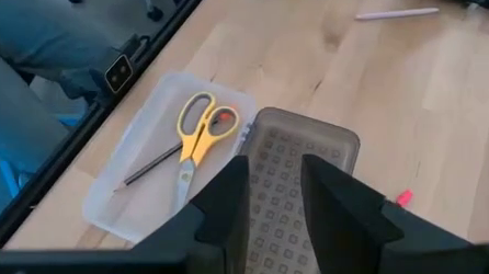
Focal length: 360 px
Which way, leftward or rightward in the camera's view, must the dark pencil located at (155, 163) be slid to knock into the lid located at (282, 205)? rightward
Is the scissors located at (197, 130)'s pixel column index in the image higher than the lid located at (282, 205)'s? no
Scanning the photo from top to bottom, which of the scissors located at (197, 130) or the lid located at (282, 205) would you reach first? the scissors
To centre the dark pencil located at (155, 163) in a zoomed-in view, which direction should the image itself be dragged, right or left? right
